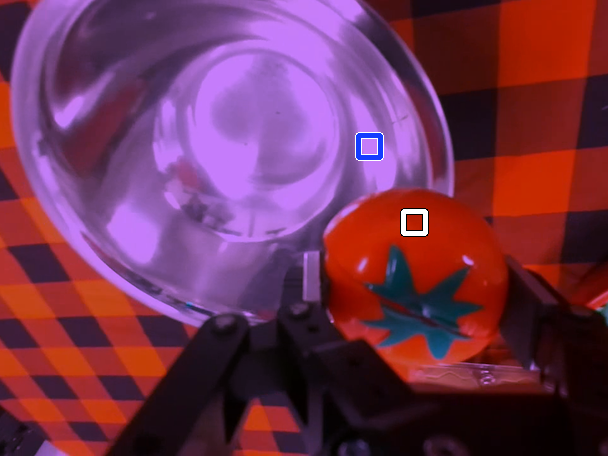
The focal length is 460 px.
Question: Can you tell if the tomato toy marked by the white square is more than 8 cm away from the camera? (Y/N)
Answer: Y

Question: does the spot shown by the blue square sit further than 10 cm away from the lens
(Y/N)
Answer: Y

